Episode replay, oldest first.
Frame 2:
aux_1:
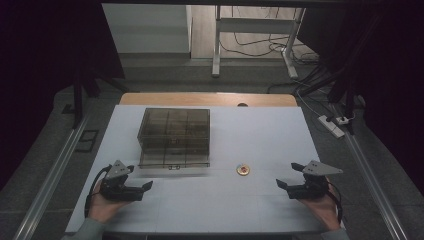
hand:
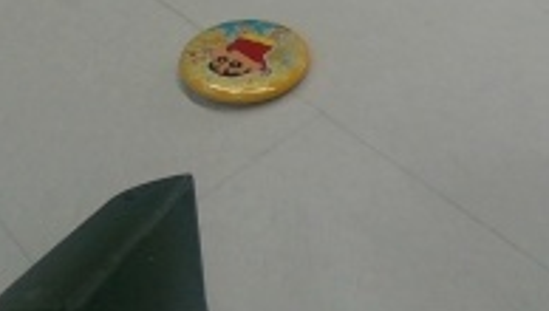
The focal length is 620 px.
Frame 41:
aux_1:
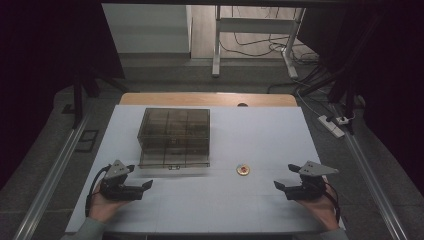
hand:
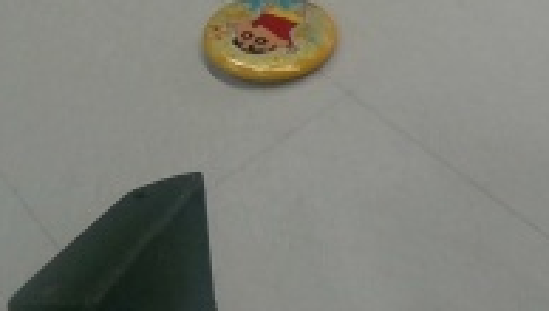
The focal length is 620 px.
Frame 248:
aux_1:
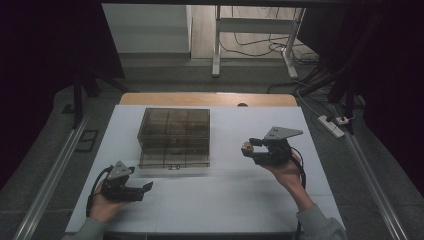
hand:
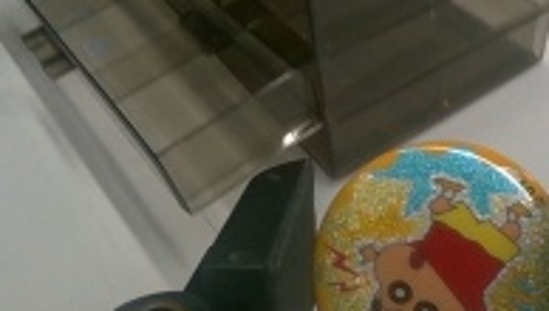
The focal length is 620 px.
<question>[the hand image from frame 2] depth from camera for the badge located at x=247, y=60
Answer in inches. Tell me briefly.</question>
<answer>8.4 in or so.</answer>
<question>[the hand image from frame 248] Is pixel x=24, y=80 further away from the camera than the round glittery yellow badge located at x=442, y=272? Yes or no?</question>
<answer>Yes</answer>
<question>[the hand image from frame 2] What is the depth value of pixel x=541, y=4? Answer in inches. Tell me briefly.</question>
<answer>About 8.9 in.</answer>
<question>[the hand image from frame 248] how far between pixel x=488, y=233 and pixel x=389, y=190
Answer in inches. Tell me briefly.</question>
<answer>About 0.6 in, straight-line.</answer>
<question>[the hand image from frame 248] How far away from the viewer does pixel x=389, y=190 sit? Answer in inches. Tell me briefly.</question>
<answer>It's roughly 3.4 in from the lens.</answer>
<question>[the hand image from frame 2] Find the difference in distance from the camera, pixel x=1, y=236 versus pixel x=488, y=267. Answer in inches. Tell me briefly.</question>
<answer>Just about 1.2 in.</answer>
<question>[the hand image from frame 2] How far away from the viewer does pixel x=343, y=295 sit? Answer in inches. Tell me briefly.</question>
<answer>Roughly 6.2 in.</answer>
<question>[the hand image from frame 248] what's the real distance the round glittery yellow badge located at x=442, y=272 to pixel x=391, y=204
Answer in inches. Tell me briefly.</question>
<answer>My estimate is 0.5 in.</answer>
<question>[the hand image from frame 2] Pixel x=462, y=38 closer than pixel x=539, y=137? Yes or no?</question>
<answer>No</answer>
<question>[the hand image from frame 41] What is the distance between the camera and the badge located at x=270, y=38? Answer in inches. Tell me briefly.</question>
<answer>Around 8.1 in.</answer>
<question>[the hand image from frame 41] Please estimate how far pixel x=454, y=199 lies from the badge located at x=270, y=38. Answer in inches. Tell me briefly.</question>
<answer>About 3.2 in apart.</answer>
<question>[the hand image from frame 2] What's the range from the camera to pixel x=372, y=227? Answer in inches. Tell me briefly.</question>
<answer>About 6.7 in from the camera.</answer>
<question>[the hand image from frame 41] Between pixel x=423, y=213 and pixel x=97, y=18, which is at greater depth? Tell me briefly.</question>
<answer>Looks like pixel x=97, y=18.</answer>
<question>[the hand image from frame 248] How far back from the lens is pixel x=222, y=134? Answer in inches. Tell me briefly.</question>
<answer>It's about 8.8 in away.</answer>
